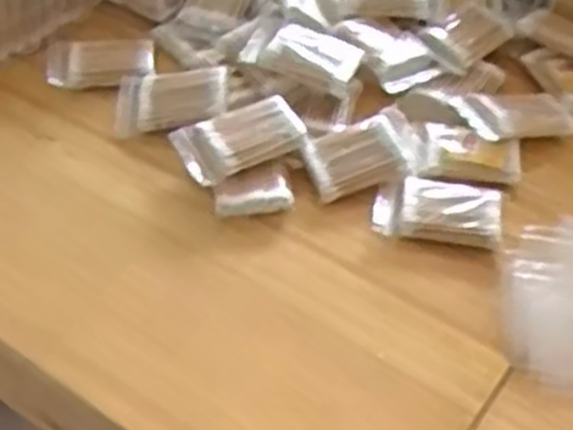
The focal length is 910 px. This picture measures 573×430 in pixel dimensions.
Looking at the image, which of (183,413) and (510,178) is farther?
(510,178)

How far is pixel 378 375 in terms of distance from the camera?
0.60 m

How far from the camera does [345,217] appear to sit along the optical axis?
68.5 centimetres

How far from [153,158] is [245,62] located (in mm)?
111

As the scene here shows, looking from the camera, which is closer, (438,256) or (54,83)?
(438,256)

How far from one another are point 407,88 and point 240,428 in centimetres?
33.5

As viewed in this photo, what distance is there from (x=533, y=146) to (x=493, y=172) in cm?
7.5

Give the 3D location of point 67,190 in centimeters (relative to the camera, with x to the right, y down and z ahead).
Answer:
(-17.2, -1.9, 70.9)

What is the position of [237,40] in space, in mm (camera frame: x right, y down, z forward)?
(-42, -148, 771)

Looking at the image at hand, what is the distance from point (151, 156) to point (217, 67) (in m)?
0.10

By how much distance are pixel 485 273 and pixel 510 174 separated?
95 mm

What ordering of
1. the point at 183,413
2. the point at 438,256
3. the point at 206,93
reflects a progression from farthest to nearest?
1. the point at 206,93
2. the point at 438,256
3. the point at 183,413

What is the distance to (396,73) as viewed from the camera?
30.12 inches

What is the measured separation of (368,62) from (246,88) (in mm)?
104

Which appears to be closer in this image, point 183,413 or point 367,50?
point 183,413

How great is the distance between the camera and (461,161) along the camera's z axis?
0.71m

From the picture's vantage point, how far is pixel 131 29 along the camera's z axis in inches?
35.36

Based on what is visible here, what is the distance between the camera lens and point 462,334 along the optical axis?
0.62 metres

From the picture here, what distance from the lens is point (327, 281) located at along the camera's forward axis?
0.65m

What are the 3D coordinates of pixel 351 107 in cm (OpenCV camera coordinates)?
(5.4, -8.9, 75.5)

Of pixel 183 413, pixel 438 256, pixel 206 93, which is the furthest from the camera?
pixel 206 93

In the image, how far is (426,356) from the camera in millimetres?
610

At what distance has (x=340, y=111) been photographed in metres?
0.75
